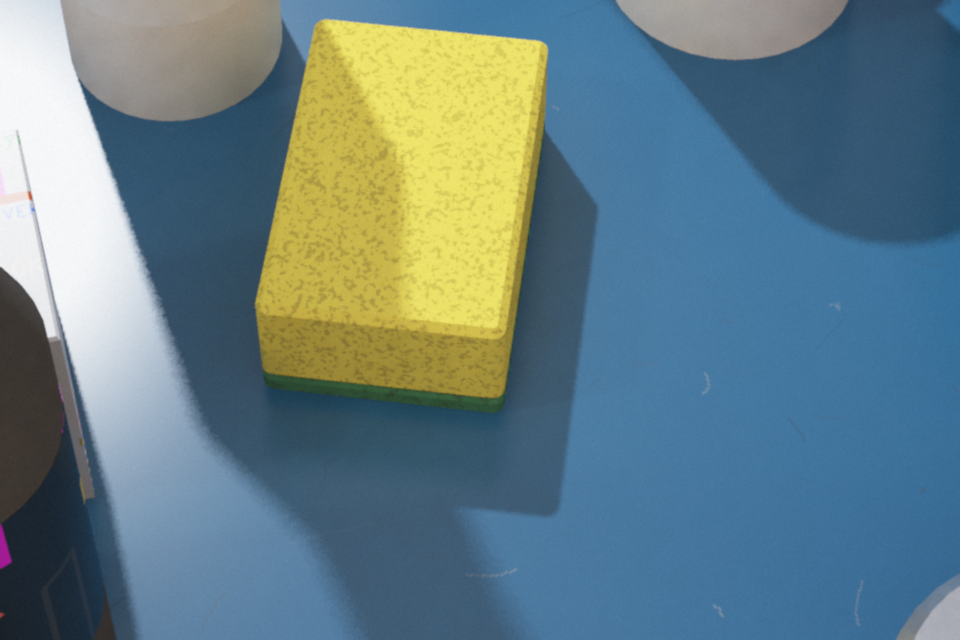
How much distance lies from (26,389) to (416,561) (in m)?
0.166

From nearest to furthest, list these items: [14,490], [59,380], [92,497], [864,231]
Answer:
[14,490], [59,380], [92,497], [864,231]

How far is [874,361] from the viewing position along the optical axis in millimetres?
713

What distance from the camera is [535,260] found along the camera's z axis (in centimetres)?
73.0

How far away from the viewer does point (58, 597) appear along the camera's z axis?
0.591m

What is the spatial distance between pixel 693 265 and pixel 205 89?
14.1 cm

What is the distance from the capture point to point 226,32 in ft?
2.410

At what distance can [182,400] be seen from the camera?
0.705 m

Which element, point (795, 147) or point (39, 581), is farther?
point (795, 147)

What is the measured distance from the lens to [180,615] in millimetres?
670

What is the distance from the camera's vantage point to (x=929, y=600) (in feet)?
2.089

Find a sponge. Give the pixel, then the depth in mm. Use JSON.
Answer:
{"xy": [404, 217], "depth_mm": 693}

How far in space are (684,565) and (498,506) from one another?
0.049 meters

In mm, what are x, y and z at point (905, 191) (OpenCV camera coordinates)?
(115, -35, 744)

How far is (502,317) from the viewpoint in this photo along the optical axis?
2.219 feet

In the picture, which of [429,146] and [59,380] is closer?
[59,380]

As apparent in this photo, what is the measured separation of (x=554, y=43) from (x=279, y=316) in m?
0.141

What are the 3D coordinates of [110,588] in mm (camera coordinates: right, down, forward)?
(-91, 66, 674)
